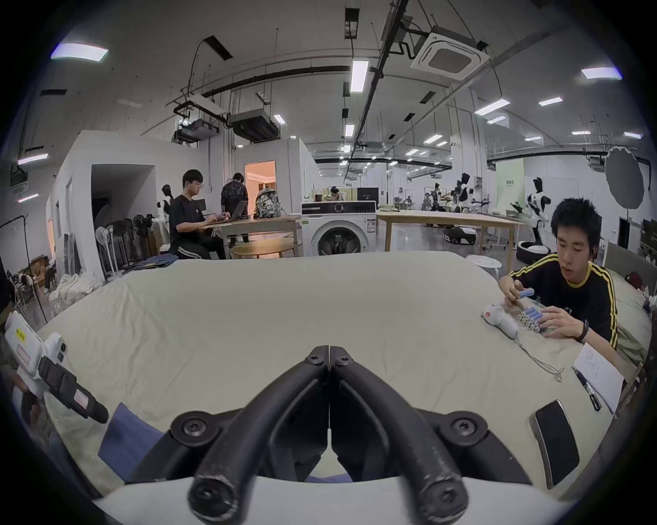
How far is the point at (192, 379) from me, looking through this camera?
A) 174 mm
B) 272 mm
B
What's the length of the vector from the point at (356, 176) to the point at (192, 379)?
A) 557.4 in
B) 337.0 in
B
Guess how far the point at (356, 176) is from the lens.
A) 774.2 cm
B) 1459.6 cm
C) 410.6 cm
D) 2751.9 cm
A
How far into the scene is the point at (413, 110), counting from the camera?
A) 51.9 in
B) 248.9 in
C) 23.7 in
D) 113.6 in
B
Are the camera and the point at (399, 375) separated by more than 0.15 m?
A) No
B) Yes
B
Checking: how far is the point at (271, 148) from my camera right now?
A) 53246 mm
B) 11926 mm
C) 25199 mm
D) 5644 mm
D
